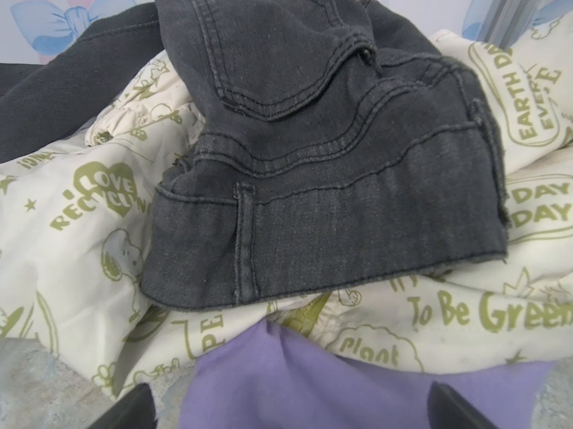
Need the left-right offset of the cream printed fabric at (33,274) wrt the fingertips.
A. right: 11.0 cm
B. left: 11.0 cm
B

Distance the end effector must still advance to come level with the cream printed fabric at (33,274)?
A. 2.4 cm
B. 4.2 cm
B

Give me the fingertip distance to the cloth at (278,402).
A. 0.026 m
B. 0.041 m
B

